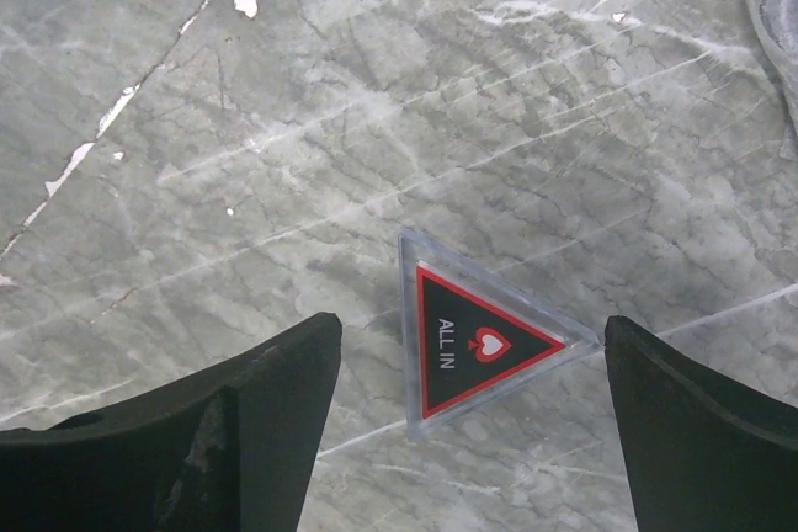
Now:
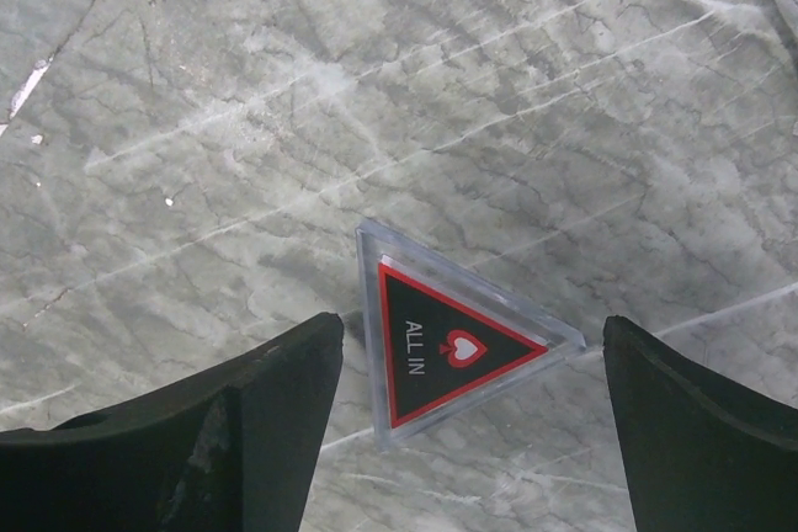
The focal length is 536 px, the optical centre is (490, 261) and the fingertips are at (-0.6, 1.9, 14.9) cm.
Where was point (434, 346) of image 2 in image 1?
[463, 342]
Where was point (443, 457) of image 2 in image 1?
[467, 449]
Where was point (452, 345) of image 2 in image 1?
[480, 341]
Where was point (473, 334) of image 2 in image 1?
[499, 331]
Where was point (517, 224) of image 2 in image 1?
[539, 234]
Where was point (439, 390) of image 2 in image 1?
[465, 384]
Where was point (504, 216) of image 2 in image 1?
[527, 226]
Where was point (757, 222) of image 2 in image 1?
[750, 233]
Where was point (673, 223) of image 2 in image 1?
[676, 234]
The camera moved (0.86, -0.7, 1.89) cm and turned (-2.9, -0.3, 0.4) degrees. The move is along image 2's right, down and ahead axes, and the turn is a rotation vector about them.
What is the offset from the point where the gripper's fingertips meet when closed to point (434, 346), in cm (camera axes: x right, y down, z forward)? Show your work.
Same point in image 1: (463, 342)
Lens distortion: small
Corrected for the turn = (463, 342) rotated by (2.9, 0.3, -0.4) degrees = (466, 315)
Disparity in x = 466 - 434 = 32 px
Pixels from centre = 466 - 490 = -24 px
Depth = (focal length · move right - pixels from centre · move ahead) / disparity = (536 · 0.86 - (-24) · 1.89) / 32 = (460.96 - (-45.36)) / 32 = 506.32 / 32 = 15.8 cm
Right of the camera = (x - centre x) · depth / focal length = (434 - 490) · 15.8 / 536 = -1.7 cm
Down from the camera = (y - centre y) · depth / focal length = (346 - 261) · 15.8 / 536 = 2.5 cm
From the fingertips = (right, down, depth) - fingertips = (-1.7, 2.5, 15.8) - (-0.6, 1.9, 14.9) = (-1.1, 0.6, 0.9) cm
Would the fingertips close on that exact spot? maybe
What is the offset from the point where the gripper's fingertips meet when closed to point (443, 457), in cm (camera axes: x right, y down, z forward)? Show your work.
Same point in image 1: (467, 449)
Lens distortion: small
Corrected for the turn = (467, 449) rotated by (2.9, 0.3, -0.4) degrees = (471, 419)
Disparity in y = 419 - 457 = -38 px
Pixels from centre = 419 - 261 = 158 px
Depth = (focal length · move down - pixels from centre · move ahead) / disparity = (536 · (-0.7) - 158 · 1.89) / (-38) = (-375.2 - 298.62) / (-38) = -673.82 / (-38) = 17.7 cm
Right of the camera = (x - centre x) · depth / focal length = (443 - 490) · 17.7 / 536 = -1.6 cm
Down from the camera = (y - centre y) · depth / focal length = (457 - 261) · 17.7 / 536 = 6.5 cm
From the fingertips = (right, down, depth) - fingertips = (-1.6, 6.5, 17.7) - (-0.6, 1.9, 14.9) = (-1.0, 4.6, 2.8) cm
Would the fingertips close on that exact spot? no
